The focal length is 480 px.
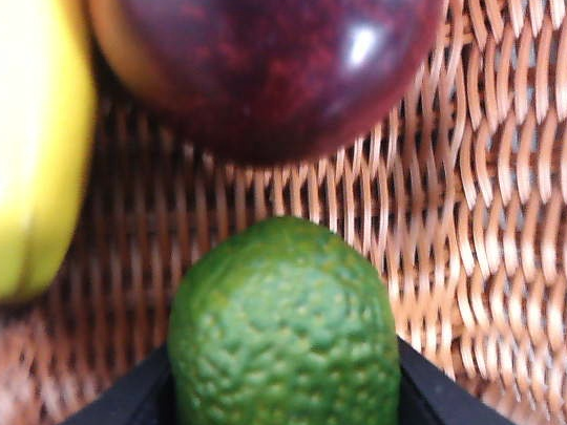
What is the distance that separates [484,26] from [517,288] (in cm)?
7.5

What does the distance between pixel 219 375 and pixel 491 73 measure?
11.1 cm

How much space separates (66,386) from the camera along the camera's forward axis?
140 mm

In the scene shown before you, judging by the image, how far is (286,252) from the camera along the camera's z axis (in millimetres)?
91

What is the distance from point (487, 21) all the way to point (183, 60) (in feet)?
0.311

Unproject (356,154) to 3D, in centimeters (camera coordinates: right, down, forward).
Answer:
(2.2, -1.7, 14.3)

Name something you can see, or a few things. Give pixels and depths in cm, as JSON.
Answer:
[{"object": "wicker basket", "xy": [487, 184], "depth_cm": 13.9}, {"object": "yellow banana", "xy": [4, 132], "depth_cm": 9.3}, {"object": "dark maroon fruit", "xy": [268, 58], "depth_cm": 8.1}, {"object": "avocado", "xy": [281, 342], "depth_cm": 8.0}]

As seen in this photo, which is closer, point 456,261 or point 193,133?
point 193,133

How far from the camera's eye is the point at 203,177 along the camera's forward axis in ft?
0.454

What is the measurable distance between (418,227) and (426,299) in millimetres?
23

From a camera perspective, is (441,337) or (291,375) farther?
(441,337)

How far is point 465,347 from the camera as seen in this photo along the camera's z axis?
0.147 meters

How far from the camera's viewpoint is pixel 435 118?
0.473 ft

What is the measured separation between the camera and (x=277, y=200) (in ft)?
0.466

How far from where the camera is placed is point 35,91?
94 millimetres

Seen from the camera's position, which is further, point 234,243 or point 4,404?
point 4,404

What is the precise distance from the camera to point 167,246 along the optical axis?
140 millimetres

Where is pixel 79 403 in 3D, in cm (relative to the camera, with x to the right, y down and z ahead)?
(-6.0, 5.6, 13.9)
